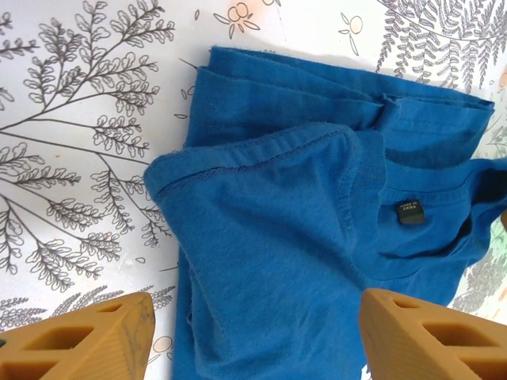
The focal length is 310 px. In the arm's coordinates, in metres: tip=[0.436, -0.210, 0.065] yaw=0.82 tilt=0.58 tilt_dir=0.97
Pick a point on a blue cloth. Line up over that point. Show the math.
Blue cloth: pixel (277, 238)
Spot straight below the gripper: (223, 271)
Error right in the image ≈ 0.024 m
Error up in the image ≈ 0.005 m
Image right, in the arm's axes = (cos(yaw), sin(yaw)) = (cos(0.82), sin(0.82)) = (0.682, 0.731)
Image up, in the arm's axes = (-sin(yaw), cos(yaw)) = (-0.731, 0.682)
Move = error right × image right + error up × image up = 0.024 × (0.682, 0.731) + 0.005 × (-0.731, 0.682) = (0.013, 0.021) m
Goal = tip + move = (0.436, -0.210) + (0.013, 0.021) = (0.449, -0.189) m
Length of the move = √(0.013² + 0.021²) = 0.025 m
Already lined up (within 0.02 m)? 0.025 ≥ 0.02, so no
